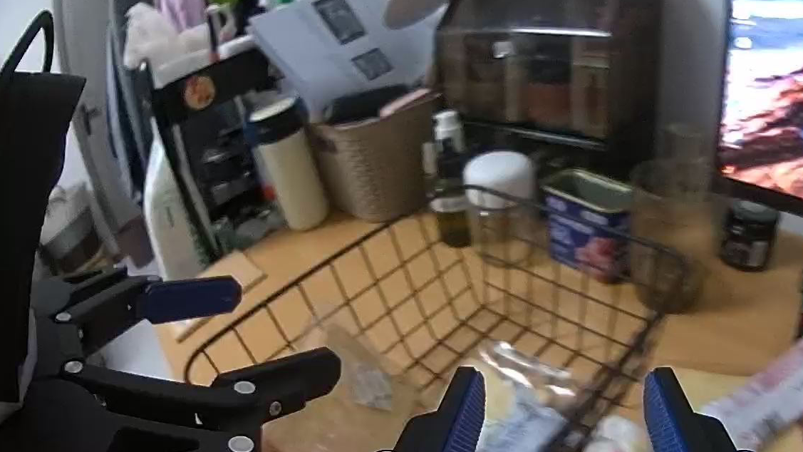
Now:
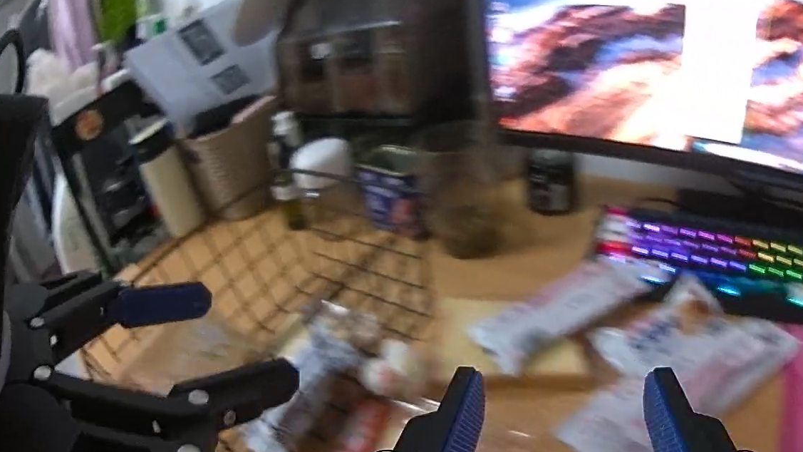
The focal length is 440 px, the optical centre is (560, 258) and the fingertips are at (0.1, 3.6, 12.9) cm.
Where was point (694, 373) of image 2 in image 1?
out of view
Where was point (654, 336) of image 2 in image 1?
out of view
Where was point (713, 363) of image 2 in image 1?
out of view
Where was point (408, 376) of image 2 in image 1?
out of view
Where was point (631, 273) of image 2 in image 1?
out of view
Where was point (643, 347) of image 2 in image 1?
out of view
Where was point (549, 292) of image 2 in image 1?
[776, 371]
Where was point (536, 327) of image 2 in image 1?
[771, 412]
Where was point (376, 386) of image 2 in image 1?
out of view
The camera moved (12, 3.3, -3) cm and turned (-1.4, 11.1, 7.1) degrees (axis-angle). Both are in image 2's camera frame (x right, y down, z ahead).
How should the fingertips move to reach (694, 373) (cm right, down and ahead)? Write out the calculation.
Same point in image 1: out of view, so can't triangulate
Estimated depth ≈ 29.2 cm
Right of the camera ≈ 9.4 cm
Down from the camera ≈ 8.1 cm
Offset = (right, down, depth) - fingertips = (9.4, 8.1, 29.2) - (0.1, 3.6, 12.9) = (9.3, 4.5, 16.3) cm
If I closed now, would that point be between the fingertips? no
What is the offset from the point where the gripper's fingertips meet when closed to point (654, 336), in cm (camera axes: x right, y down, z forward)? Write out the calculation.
Same point in image 1: out of view, so can't triangulate
Estimated depth ≈ 32.0 cm
Right of the camera ≈ 7.0 cm
Down from the camera ≈ 5.8 cm
Offset = (right, down, depth) - fingertips = (7.0, 5.8, 32.0) - (0.1, 3.6, 12.9) = (6.9, 2.2, 19.1) cm
If I closed now, would that point be between the fingertips? no
